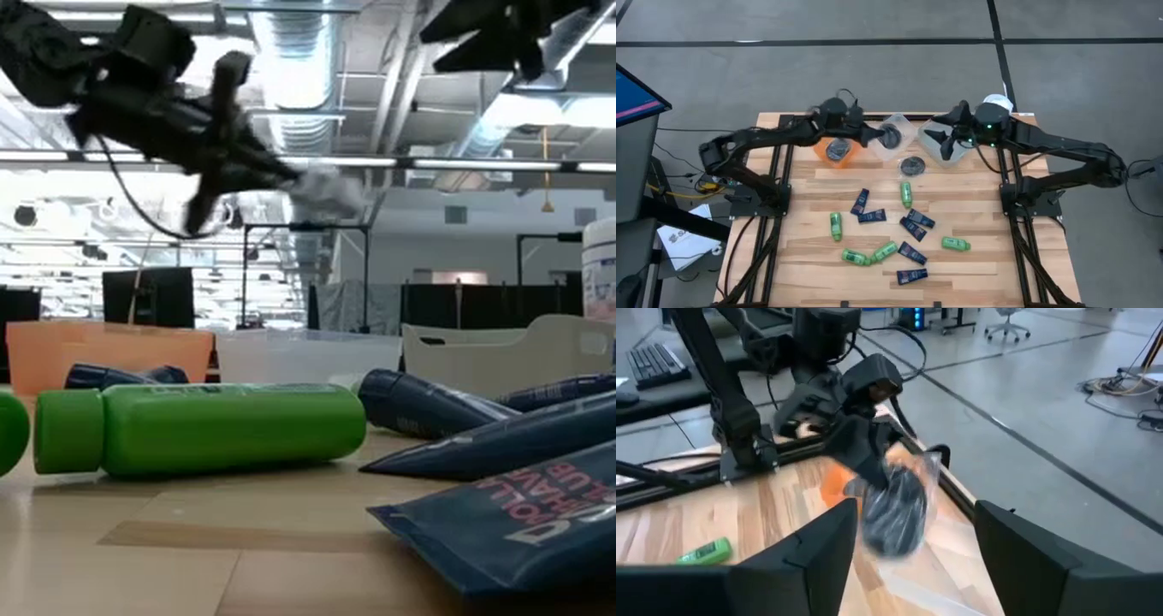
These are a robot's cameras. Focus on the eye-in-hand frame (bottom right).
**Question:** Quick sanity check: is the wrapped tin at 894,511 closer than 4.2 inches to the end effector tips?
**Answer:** No.

